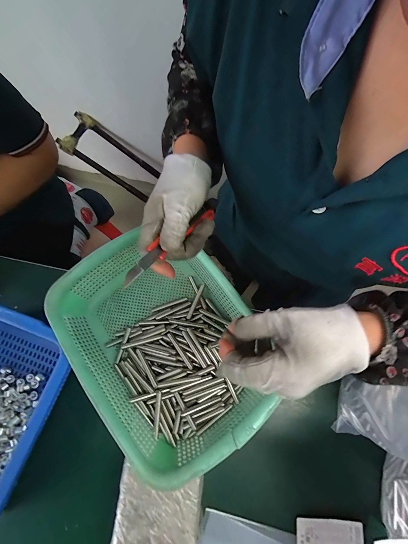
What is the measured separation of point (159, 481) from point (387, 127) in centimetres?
37.3

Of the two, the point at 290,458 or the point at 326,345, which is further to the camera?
the point at 290,458

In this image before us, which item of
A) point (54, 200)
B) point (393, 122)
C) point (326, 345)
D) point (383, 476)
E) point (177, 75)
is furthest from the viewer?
point (54, 200)

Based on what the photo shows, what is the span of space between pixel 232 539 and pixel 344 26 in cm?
54.6

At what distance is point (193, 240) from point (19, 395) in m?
0.376

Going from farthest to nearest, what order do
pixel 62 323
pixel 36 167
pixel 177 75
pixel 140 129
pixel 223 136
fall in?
1. pixel 140 129
2. pixel 36 167
3. pixel 62 323
4. pixel 177 75
5. pixel 223 136

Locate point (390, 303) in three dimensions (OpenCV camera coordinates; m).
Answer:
(0.156, 0.026, 0.203)

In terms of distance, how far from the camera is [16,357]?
398mm

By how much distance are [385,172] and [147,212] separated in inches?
7.28

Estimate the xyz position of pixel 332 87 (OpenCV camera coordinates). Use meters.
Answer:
(0.076, -0.109, 0.143)

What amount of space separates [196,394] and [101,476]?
1.681 ft

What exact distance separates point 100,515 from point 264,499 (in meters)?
0.464

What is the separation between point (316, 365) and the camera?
7.09 inches

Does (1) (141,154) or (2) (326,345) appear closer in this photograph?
(2) (326,345)

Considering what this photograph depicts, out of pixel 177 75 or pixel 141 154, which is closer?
pixel 177 75

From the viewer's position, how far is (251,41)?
0.177m

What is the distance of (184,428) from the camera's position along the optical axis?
1.041ft

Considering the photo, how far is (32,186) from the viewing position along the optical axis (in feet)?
1.517

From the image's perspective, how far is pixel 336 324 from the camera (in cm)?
18.7

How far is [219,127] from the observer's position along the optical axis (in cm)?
23.6

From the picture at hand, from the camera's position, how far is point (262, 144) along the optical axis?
0.199 metres

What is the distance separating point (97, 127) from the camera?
3.034 feet

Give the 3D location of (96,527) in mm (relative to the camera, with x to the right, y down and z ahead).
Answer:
(-250, 591, 560)
